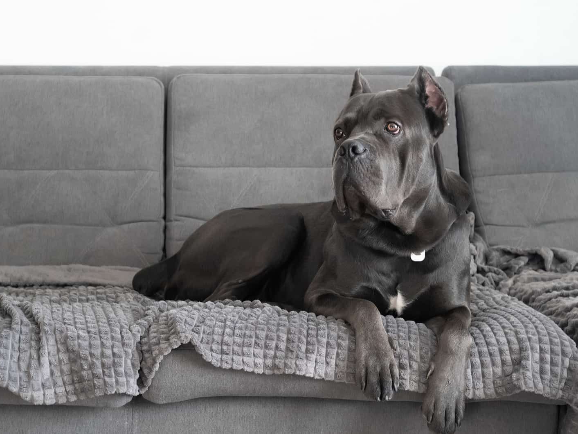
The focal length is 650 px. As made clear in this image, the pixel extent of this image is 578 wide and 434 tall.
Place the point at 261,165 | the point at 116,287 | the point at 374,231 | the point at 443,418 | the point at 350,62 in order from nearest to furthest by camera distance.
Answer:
the point at 443,418 → the point at 374,231 → the point at 116,287 → the point at 261,165 → the point at 350,62

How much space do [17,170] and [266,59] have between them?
138cm

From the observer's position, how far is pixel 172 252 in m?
2.71

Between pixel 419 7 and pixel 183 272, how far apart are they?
1994 mm

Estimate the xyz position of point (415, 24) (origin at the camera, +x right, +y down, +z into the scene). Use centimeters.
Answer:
(67, -101, 341)

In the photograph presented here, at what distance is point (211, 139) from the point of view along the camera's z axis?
278 cm

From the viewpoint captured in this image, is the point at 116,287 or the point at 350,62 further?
the point at 350,62

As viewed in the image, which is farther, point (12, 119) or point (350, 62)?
point (350, 62)

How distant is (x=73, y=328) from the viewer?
5.49ft

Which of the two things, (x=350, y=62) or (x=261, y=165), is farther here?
(x=350, y=62)

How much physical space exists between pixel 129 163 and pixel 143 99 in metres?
0.30

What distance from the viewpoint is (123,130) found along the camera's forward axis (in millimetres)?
2752

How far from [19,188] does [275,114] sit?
1.12 meters

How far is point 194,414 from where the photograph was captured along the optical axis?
5.71ft

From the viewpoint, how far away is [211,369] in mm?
1667

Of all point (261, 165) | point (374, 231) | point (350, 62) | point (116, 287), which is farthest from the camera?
point (350, 62)

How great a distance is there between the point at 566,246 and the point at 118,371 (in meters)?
1.96

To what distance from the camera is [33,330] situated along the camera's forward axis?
169 cm

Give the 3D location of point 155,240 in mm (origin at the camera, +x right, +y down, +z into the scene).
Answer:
(-563, 98, 2717)

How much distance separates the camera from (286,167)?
2.77 metres

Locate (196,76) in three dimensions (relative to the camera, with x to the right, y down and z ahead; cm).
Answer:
(-41, -63, 287)

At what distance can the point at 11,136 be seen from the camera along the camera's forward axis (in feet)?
8.84

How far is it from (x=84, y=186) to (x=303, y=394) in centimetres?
148
